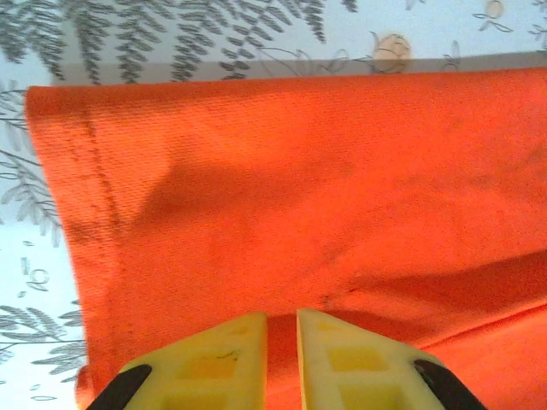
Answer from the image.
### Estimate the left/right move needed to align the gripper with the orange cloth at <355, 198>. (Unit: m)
0.035 m right, more or less.

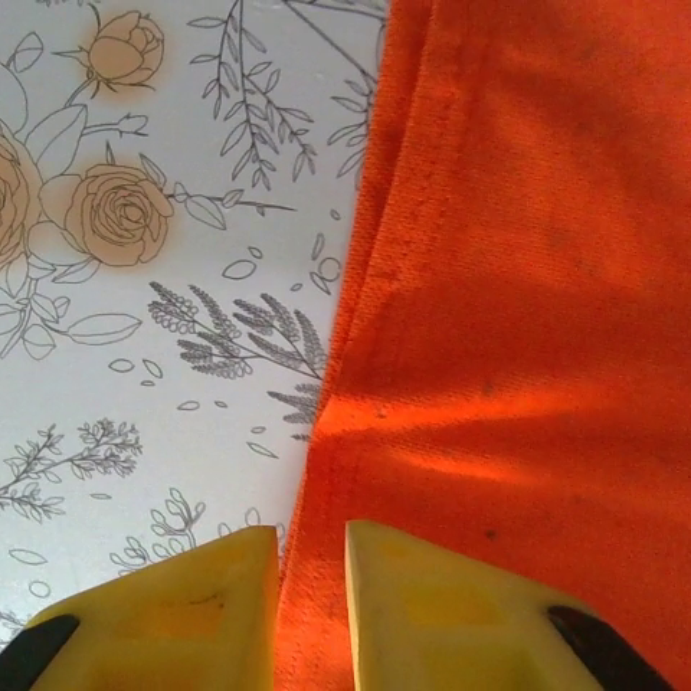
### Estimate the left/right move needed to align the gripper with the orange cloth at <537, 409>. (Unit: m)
0.062 m right, more or less.

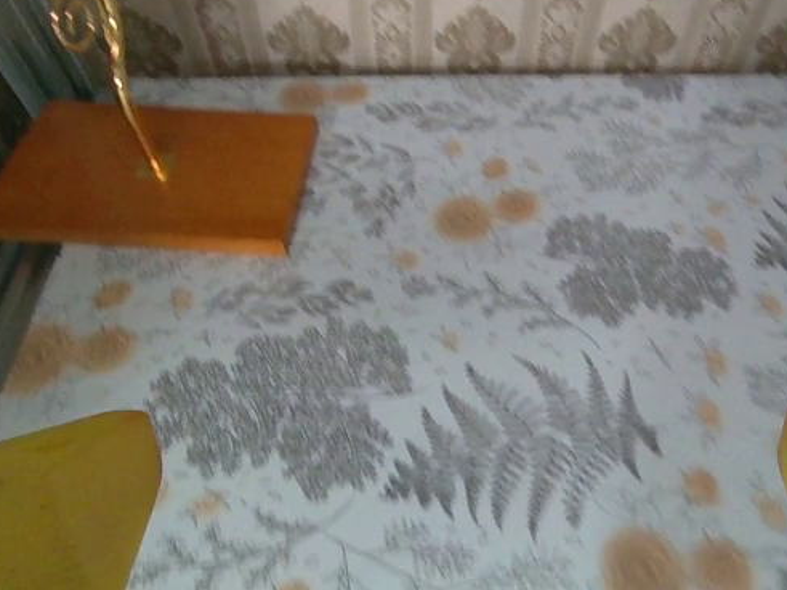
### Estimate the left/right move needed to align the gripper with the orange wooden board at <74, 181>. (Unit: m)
0.271 m left, more or less.

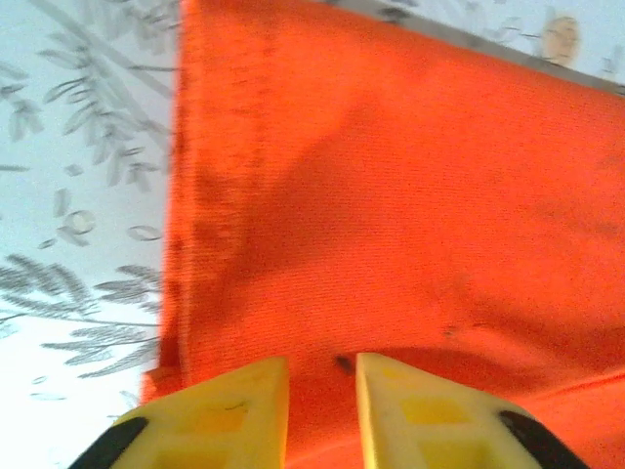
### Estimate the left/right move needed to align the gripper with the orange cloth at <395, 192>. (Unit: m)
0.025 m right, more or less.

